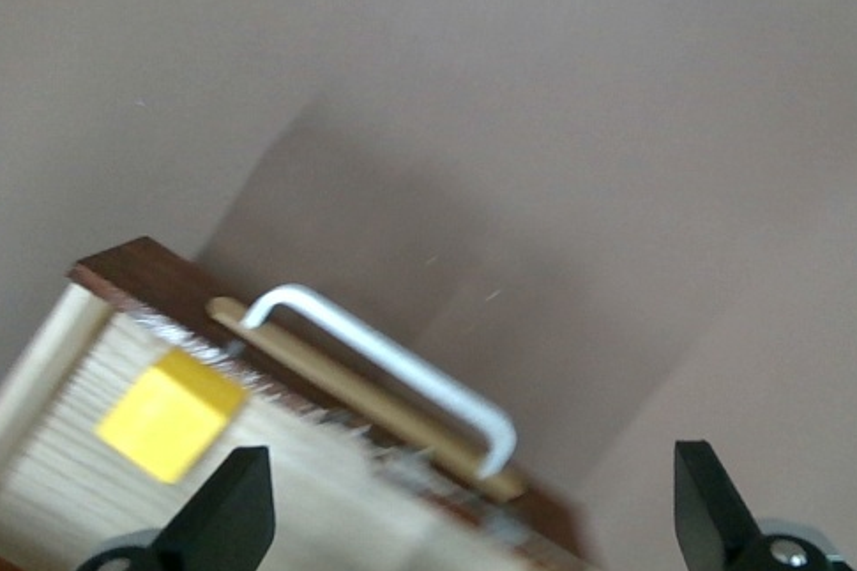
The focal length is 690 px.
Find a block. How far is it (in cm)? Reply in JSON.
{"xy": [168, 416], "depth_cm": 35.7}
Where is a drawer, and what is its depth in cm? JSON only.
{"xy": [303, 525], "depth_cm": 42.7}
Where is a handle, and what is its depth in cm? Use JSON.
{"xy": [403, 366], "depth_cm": 38.0}
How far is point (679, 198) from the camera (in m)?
0.515
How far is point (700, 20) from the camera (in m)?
0.491
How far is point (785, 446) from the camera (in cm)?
55.8
